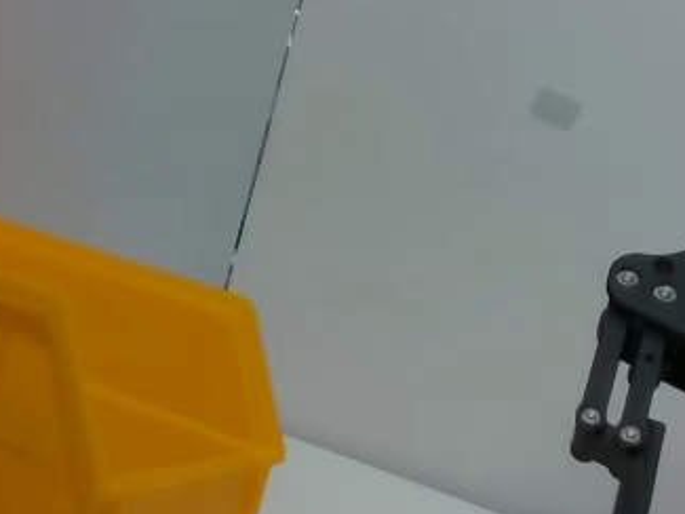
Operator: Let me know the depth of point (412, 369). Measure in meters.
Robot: roughly 0.867 meters
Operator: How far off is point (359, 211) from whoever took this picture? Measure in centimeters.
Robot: roughly 88.4 centimeters
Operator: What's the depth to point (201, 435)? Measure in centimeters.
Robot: roughly 56.1 centimeters
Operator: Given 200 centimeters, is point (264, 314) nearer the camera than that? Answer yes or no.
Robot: yes
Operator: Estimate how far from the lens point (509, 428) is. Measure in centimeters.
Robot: roughly 84.4 centimeters
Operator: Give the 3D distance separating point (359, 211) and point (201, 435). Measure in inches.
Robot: roughly 13.7 inches
